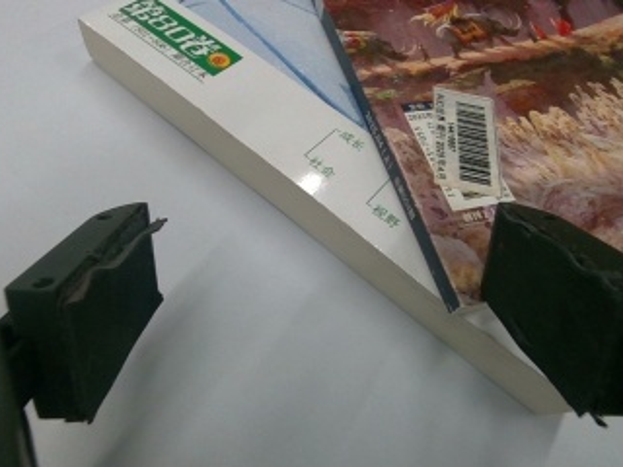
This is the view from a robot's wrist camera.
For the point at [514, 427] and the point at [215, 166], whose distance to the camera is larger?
point at [215, 166]
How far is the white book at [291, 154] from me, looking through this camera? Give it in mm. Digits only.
122
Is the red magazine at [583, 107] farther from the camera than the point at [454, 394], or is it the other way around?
red magazine at [583, 107]
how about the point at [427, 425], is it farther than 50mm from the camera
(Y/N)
Y
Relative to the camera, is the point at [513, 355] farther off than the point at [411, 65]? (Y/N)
N
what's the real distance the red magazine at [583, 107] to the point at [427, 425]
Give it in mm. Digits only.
113
